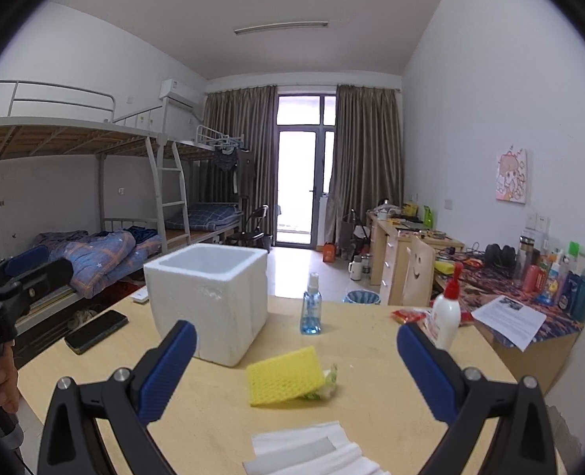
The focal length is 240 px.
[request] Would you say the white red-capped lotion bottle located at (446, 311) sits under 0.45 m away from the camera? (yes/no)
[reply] Yes
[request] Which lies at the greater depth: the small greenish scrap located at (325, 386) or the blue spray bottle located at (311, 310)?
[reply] The blue spray bottle
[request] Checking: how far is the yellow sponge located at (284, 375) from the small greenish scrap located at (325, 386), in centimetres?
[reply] Approx. 5.8 cm
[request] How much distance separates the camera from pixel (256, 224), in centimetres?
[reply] Approx. 331.2 cm
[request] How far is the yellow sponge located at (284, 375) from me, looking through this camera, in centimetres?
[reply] Approx. 29.4 cm
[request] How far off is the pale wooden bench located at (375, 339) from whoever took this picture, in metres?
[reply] Approx. 0.444 m
